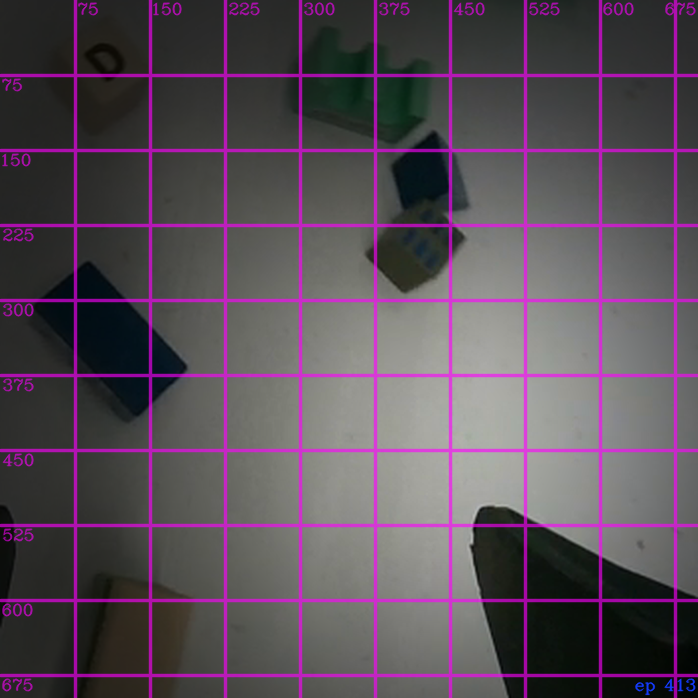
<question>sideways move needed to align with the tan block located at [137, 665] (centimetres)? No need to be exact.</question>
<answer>For the tan block located at [137, 665]: 4 centimeters left.</answer>
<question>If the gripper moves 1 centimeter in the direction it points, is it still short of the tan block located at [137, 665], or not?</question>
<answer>yes</answer>
